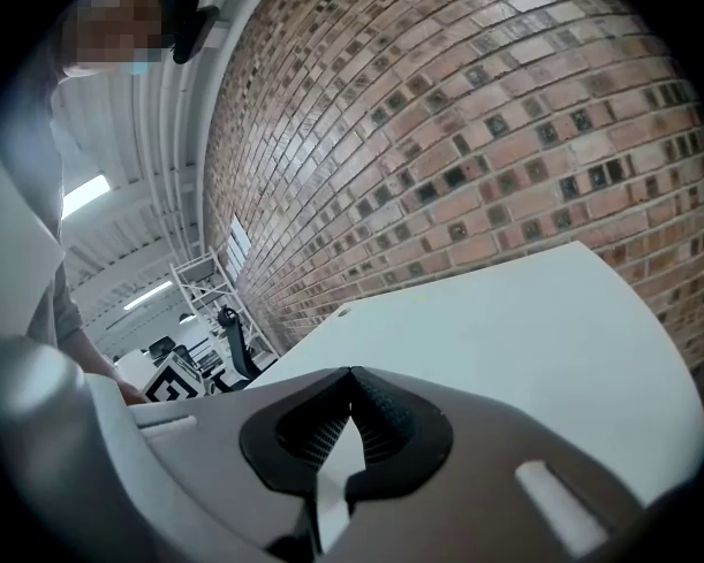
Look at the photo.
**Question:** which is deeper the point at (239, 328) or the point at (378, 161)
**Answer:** the point at (239, 328)

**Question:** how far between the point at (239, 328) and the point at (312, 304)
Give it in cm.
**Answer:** around 75.4 cm

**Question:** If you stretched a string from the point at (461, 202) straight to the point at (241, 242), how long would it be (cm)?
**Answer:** around 151.0 cm

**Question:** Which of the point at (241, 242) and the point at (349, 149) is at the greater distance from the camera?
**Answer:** the point at (241, 242)

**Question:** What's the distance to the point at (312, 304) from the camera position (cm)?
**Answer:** around 99.2 cm

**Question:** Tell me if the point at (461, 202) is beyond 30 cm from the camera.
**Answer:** yes

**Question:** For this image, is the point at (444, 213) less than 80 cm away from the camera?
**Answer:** yes

